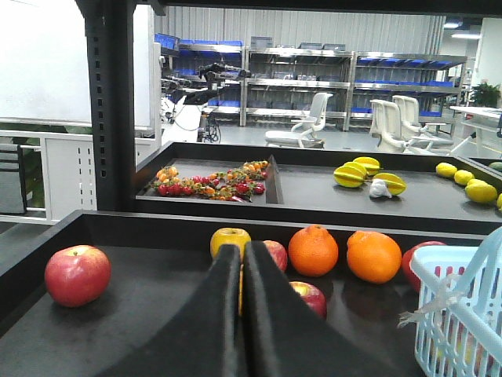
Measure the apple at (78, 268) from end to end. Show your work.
True size ≈ 9.2 cm
Edge pixels: (78, 245), (78, 306)
Size in pixels = 306 - 245 = 61 px
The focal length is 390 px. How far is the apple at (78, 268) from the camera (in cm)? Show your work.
Depth = focal length * true size / size in pixels = 390 * 9.2 / 61 = 58.8 cm
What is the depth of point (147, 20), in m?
1.462
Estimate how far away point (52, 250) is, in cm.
67.6
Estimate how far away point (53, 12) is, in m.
1.690
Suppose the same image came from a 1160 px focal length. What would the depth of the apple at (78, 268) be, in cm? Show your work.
Depth = focal length * true size / size in pixels = 1160 * 9.2 / 61 = 175.0 cm
